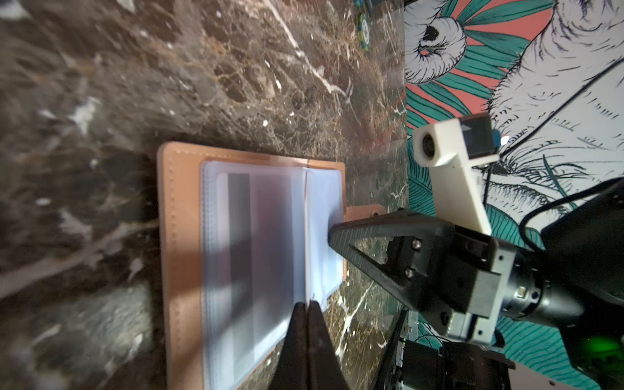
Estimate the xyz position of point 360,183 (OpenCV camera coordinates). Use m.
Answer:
(0.066, -0.006, 0.265)

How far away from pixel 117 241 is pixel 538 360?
82.4cm

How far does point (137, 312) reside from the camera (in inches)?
2.97

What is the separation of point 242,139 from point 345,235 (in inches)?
4.06

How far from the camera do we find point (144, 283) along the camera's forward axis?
0.077 meters

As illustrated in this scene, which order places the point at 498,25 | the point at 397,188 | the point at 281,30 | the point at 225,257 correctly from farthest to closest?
the point at 498,25 → the point at 397,188 → the point at 281,30 → the point at 225,257

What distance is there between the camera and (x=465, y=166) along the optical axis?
160 mm

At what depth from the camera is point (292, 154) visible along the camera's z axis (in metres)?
0.152

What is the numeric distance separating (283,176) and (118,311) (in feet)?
0.283

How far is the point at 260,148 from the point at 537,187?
0.666 metres

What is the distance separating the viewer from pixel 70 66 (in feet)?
0.207

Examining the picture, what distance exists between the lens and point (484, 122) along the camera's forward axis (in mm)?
162

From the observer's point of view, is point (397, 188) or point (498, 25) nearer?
point (397, 188)

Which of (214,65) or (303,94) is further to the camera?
(303,94)

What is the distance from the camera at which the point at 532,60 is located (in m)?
0.493

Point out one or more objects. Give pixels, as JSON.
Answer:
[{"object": "snap strap", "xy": [366, 213]}]

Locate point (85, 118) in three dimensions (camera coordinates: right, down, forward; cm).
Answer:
(-6.6, -2.0, 6.6)

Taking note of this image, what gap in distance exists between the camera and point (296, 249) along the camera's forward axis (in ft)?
0.452
